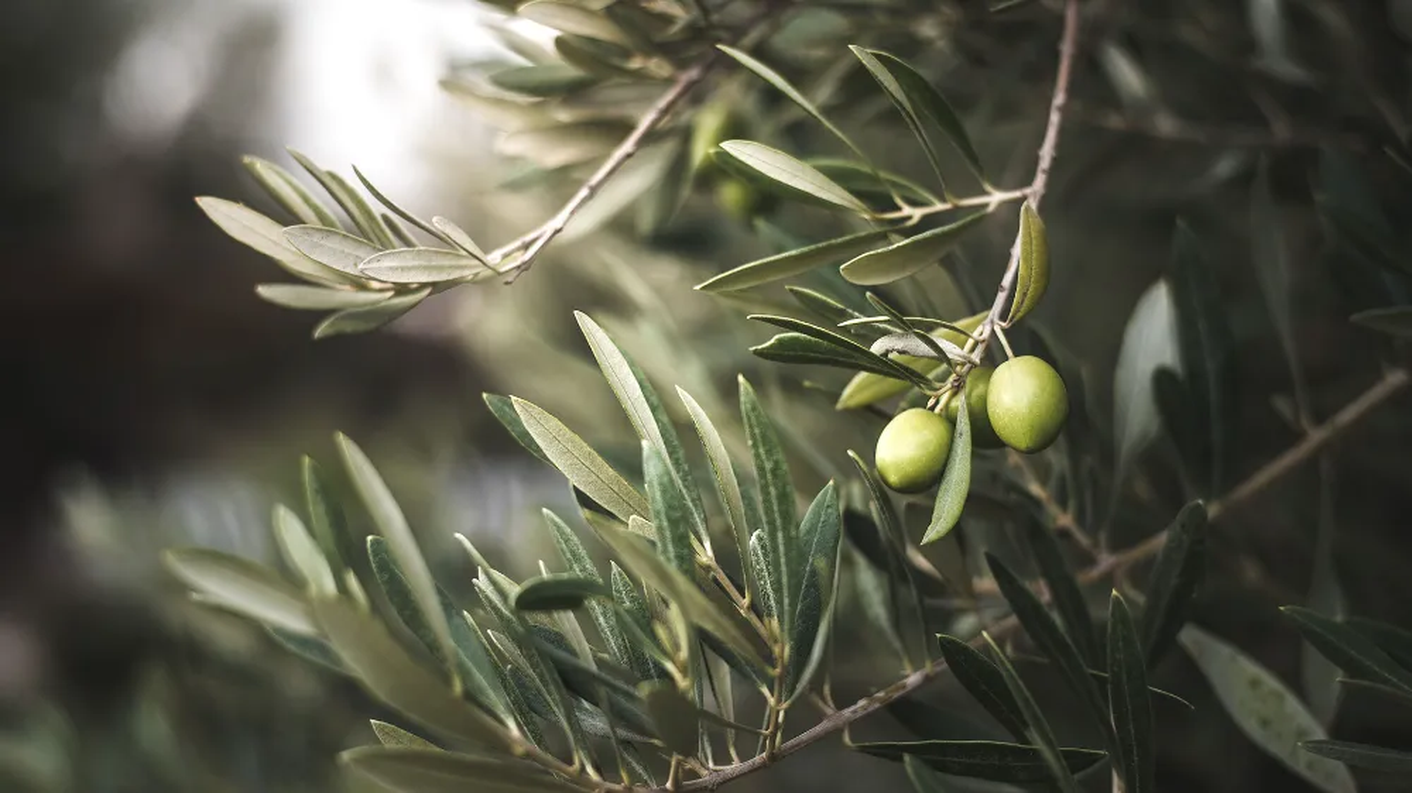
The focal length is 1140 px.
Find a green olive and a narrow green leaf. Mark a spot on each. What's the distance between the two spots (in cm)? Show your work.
Green olive: at (1027, 404), depth ≈ 24.1 cm
Narrow green leaf: at (774, 501), depth ≈ 24.2 cm
Offset across the image ≈ 5.7 cm
Depth offset = 24.2 − 24.1 = 0.1 cm
Distance = √(offset across the image² + depth offset²) = √(5.7² + 0.1²) = 5.7 cm
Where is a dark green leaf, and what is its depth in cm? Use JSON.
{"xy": [983, 758], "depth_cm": 27.0}
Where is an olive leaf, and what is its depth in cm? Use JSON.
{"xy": [794, 261], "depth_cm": 25.9}
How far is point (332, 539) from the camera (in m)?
0.226
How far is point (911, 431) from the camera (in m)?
0.247
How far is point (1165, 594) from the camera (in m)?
0.293
